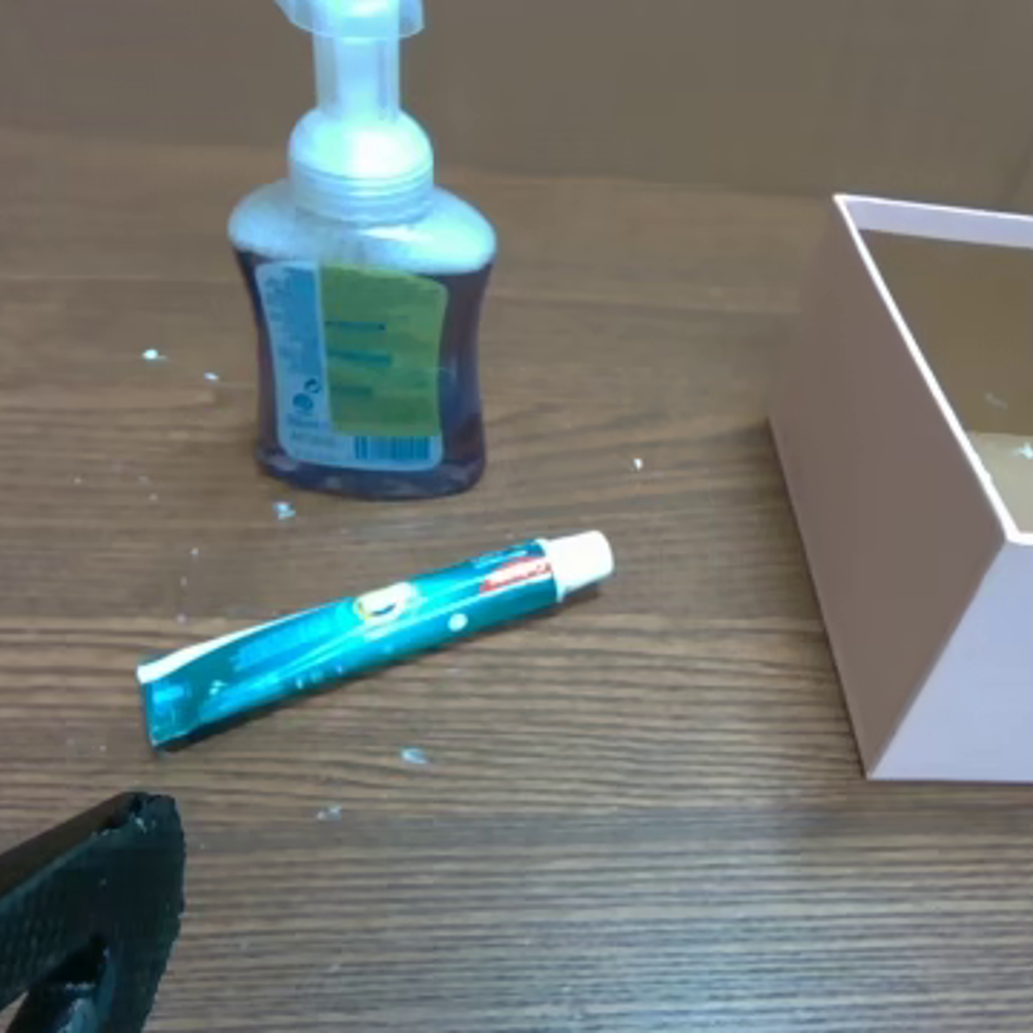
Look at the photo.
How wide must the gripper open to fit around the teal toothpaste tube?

0.9 inches.

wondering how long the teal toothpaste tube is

5.7 inches.

